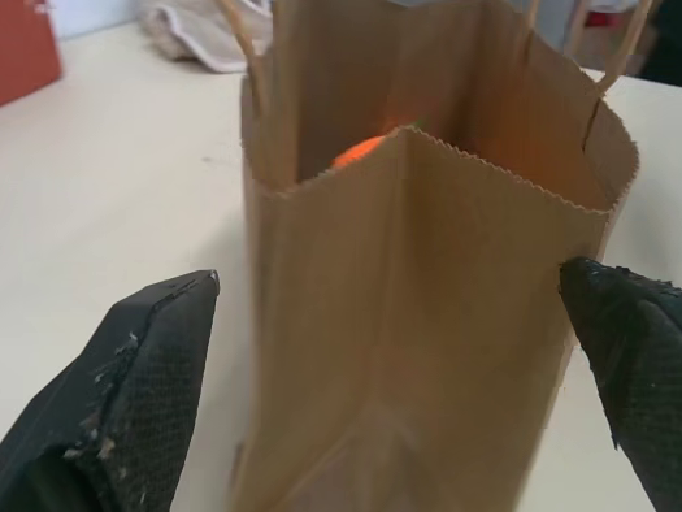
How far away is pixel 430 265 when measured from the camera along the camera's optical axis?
5.59 inches

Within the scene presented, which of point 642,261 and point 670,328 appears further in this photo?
point 642,261

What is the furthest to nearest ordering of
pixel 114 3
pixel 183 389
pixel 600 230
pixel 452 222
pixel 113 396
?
1. pixel 114 3
2. pixel 452 222
3. pixel 600 230
4. pixel 183 389
5. pixel 113 396

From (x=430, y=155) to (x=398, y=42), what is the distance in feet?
0.414

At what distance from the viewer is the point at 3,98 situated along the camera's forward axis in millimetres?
431

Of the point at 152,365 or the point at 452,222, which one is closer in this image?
the point at 152,365

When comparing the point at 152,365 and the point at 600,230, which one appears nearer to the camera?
the point at 152,365

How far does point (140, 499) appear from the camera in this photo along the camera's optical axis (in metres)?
0.066

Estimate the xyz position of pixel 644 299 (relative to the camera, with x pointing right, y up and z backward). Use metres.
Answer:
(0.046, -0.007, -0.075)

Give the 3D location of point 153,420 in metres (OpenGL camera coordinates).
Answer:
(-0.025, -0.022, -0.070)

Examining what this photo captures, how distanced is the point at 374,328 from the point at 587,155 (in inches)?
3.24

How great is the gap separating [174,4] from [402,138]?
0.527m

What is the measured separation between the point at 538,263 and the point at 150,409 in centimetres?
8.6

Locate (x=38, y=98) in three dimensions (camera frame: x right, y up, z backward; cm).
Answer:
(-26.9, 14.1, -45.4)

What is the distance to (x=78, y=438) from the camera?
0.057 m

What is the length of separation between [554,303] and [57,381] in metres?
0.097

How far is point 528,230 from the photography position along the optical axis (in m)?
0.115

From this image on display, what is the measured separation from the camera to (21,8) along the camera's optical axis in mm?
422

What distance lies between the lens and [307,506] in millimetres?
178

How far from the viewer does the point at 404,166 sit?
0.138 m

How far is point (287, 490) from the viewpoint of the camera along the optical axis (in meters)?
0.179

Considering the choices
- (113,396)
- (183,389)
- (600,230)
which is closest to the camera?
(113,396)

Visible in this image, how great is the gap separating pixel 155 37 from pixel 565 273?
56.4cm
